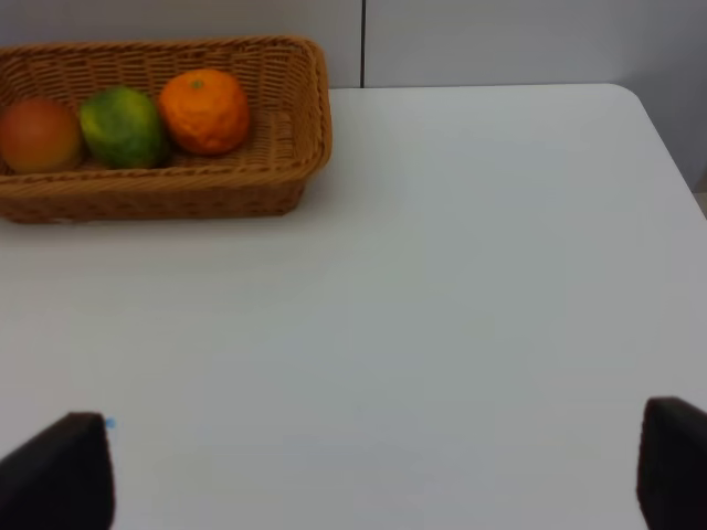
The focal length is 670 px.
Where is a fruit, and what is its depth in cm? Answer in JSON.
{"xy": [202, 102], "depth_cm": 53.5}
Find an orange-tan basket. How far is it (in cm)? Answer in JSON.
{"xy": [259, 179], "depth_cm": 47.4}
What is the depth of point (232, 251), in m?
0.508
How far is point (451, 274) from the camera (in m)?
0.496
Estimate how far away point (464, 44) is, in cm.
62.0
